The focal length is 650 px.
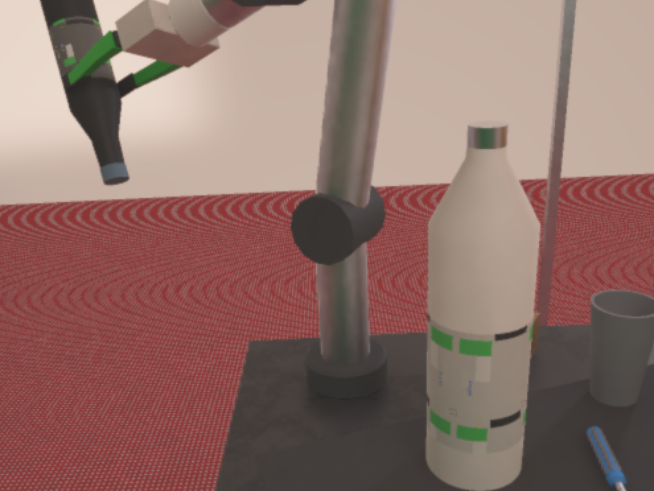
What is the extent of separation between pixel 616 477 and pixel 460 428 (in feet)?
0.469

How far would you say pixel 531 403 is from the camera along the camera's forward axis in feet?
2.215

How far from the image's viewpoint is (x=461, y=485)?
55.7 centimetres

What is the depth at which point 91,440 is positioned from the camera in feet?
7.113

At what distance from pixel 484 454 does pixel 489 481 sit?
0.029 meters

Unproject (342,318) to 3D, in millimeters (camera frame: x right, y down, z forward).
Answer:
(17, 79, 687)

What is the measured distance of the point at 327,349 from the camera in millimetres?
710

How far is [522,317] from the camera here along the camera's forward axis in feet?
1.662

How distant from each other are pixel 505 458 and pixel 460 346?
11.9 cm

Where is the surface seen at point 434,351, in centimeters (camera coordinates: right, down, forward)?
(9.1, 9.0, 53.9)

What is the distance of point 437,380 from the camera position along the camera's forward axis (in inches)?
21.34

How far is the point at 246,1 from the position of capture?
61.9 cm

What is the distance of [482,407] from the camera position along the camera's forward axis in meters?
0.525

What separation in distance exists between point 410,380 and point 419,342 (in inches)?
3.65

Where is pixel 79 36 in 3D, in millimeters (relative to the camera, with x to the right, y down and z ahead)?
(-285, -240, 765)

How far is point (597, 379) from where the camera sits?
2.179ft
